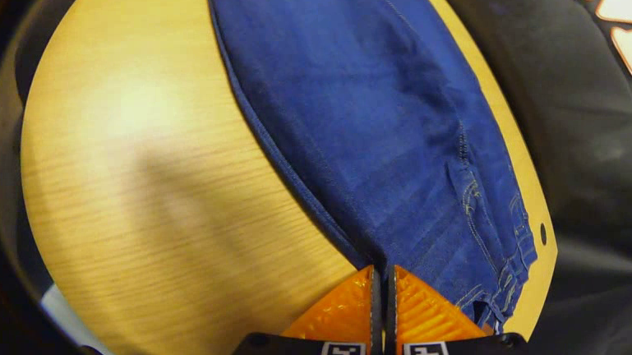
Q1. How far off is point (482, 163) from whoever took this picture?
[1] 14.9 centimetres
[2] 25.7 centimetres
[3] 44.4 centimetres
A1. 2

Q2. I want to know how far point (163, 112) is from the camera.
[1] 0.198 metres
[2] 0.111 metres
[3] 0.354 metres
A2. 2

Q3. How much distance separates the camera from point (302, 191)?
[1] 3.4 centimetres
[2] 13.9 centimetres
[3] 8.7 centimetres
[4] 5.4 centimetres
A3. 2

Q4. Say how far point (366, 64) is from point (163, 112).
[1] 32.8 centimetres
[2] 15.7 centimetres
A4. 2

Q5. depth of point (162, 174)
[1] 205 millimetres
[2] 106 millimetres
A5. 2

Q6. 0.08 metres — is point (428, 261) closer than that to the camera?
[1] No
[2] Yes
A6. 1

